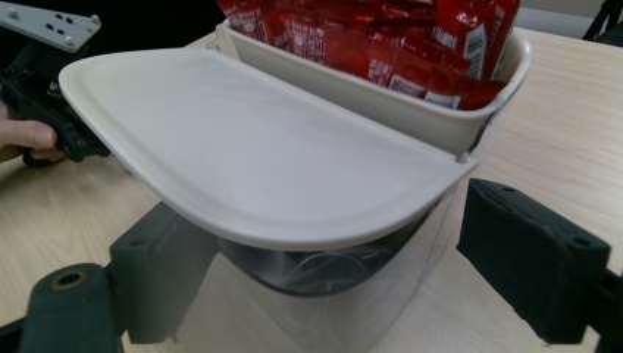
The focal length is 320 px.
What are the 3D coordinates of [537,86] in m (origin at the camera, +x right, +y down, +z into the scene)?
(0.231, -0.092, 0.324)

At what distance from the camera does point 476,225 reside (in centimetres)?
8.8

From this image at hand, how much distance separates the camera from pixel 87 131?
273 mm

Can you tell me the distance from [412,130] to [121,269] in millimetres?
95

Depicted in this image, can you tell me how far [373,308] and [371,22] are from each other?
0.443ft

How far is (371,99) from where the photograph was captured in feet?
0.428

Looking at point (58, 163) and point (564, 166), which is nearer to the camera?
point (564, 166)

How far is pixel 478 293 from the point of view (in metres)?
0.199

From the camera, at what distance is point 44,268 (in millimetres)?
254

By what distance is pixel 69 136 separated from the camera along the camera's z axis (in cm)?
26.1

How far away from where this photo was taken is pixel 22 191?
12.55 inches

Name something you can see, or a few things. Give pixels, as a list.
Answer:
- container (331,294)

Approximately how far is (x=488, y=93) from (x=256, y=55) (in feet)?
0.379

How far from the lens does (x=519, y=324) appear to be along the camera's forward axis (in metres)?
0.184

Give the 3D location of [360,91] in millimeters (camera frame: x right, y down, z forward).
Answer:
(21, -35, 132)

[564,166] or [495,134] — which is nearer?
[564,166]

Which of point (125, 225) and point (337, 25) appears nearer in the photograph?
point (337, 25)

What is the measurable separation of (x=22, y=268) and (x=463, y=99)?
337 millimetres
